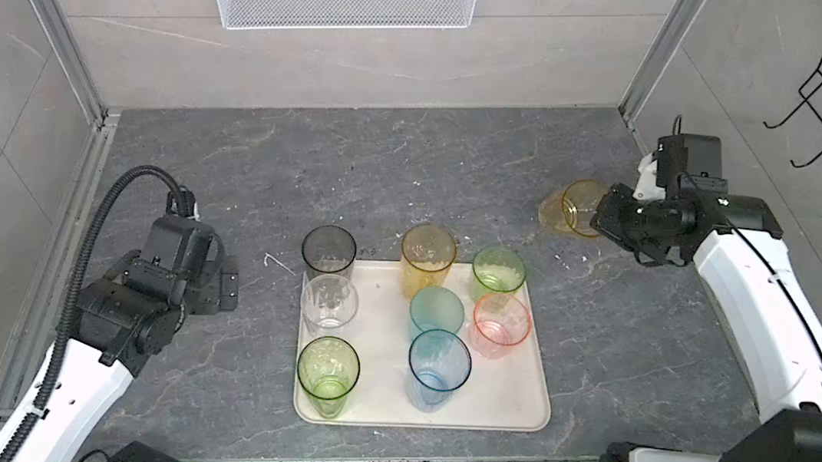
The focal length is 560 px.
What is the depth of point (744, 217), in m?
0.549
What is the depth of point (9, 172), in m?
0.960
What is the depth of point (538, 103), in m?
1.267
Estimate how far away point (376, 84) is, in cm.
122.4
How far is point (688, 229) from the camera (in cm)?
57.3
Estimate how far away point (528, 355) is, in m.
0.883
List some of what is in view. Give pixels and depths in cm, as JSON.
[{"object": "teal textured cup", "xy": [433, 308], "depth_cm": 87.8}, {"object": "blue tumbler glass", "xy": [436, 369], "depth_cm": 85.7}, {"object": "clear tumbler glass", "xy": [329, 301], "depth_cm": 86.9}, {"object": "tall green tumbler glass", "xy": [328, 375], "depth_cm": 84.6}, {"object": "tall amber tumbler glass", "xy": [429, 249], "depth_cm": 85.6}, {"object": "dark grey tumbler glass", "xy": [325, 250], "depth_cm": 85.8}]
